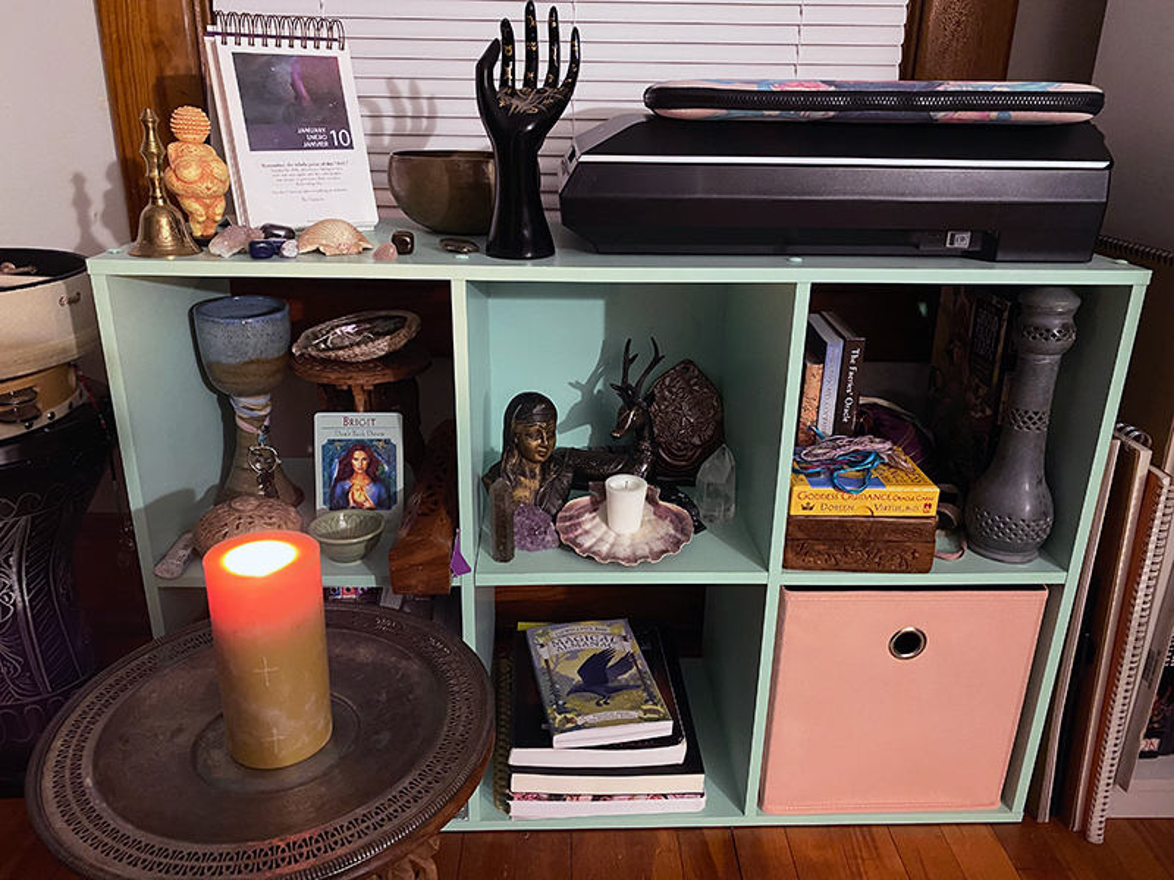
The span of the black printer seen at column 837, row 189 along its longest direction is 44.7 centimeters.
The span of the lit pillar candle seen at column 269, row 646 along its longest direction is 14.8 centimeters.
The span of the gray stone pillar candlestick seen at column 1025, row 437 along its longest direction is 24.9 centimeters.
